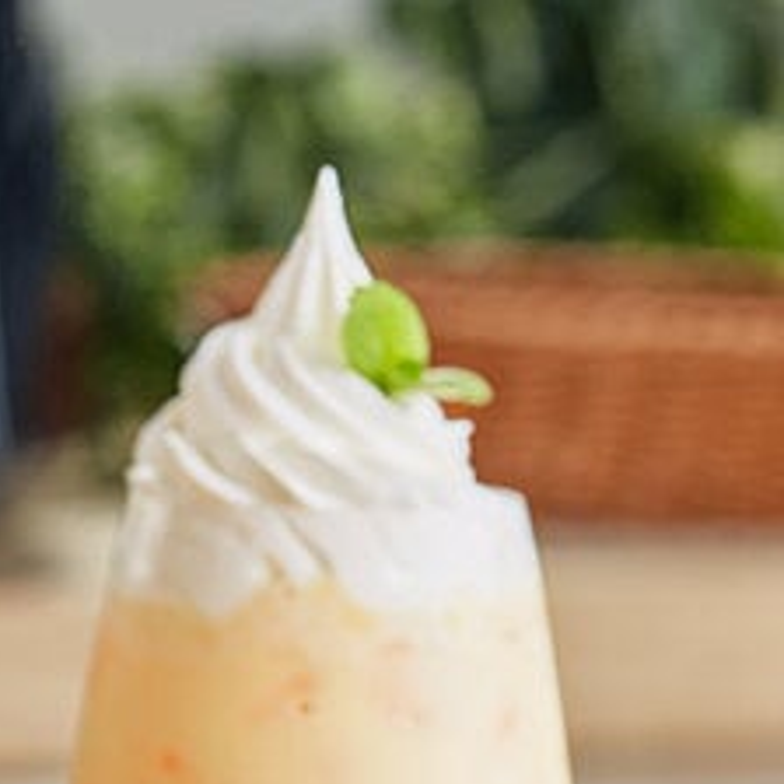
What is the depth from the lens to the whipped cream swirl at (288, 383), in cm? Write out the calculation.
Opposite edges: (332, 167), (332, 586)
True span parallel to the image plane ≈ 7.1 cm
Apparent span = 586 - 167 = 419 px
Focal length ≈ 9090 px
Distance = focal length · true span / apparent span = 9090 · 7.1 / 419 = 154.0 cm
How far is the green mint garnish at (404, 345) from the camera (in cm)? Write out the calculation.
Opposite edges: (359, 285), (474, 409)
True span parallel to the image plane ≈ 2.9 cm
Apparent span = √((474 - 359)² + (409 - 285)²) = 169 px
Distance = focal length · true span / apparent span = 9090 · 2.9 / 169 = 156.0 cm
